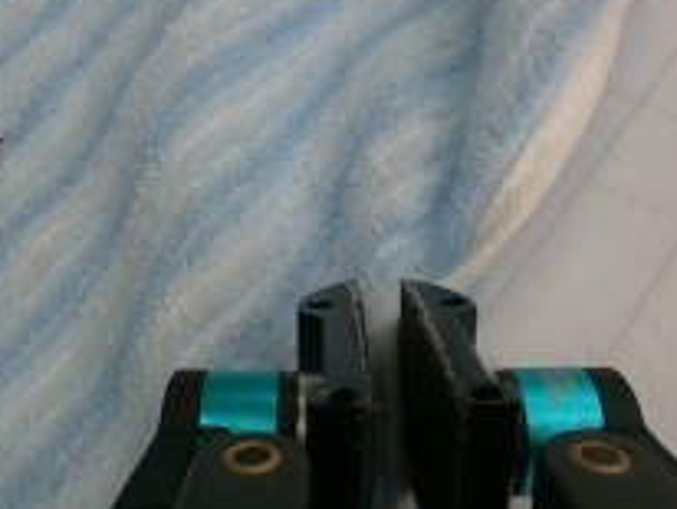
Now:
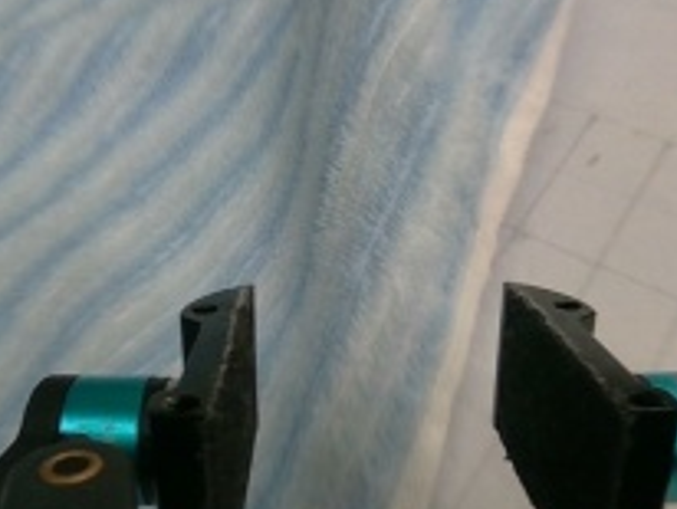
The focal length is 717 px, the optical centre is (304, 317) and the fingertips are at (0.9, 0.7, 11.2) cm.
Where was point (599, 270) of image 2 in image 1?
[643, 107]
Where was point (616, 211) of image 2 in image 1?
[667, 49]
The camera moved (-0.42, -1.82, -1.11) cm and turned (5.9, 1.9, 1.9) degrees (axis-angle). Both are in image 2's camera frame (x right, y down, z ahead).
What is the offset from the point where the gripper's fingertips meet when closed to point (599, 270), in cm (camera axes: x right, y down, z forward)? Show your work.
Same point in image 1: (643, 107)
Lens distortion: small
Corrected for the turn = (643, 107) rotated by (-5.9, -1.9, -1.9) degrees = (601, 177)
Parallax in y = 177 − 270 = -93 px
Pixels from centre = 177 − 317 = -140 px
Depth = (focal length × move down − pixels from centre × move ahead) ÷ parallax = (717 × (-1.82) − (-140) × (-1.11)) ÷ (-93) = (-1304.94 − 155.4) ÷ (-93) = -1460.34 ÷ (-93) = 15.7 cm
Right of the camera = (x − centre x) × depth ÷ focal length = (599 − 304) × 15.7 ÷ 717 = 6.5 cm
Down from the camera = (y − centre y) × depth ÷ focal length = (270 − 317) × 15.7 ÷ 717 = -1.0 cm
Offset = (right, down, depth) − fingertips = (6.5, -1.0, 15.7) − (0.9, 0.7, 11.2) = (5.6, -1.7, 4.5) cm
Is that point where the fingertips would close? no
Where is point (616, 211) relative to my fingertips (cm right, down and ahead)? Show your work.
Same point in image 1: (667, 49)
Lens distortion: small
Corrected for the turn = (667, 49) rotated by (-5.9, -1.9, -1.9) degrees = (619, 123)
Parallax in y = 123 − 211 = -88 px
Pixels from centre = 123 − 317 = -194 px
Depth = (focal length × move down − pixels from centre × move ahead) ÷ parallax = (717 × (-1.82) − (-194) × (-1.11)) ÷ (-88) = (-1304.94 − 215.34) ÷ (-88) = -1520.28 ÷ (-88) = 17.3 cm
Right of the camera = (x − centre x) × depth ÷ focal length = (616 − 304) × 17.3 ÷ 717 = 7.5 cm
Down from the camera = (y − centre y) × depth ÷ focal length = (211 − 317) × 17.3 ÷ 717 = -2.6 cm
Offset = (right, down, depth) − fingertips = (7.5, -2.6, 17.3) − (0.9, 0.7, 11.2) = (6.6, -3.3, 6.1) cm
Is that point where the fingertips would close? no
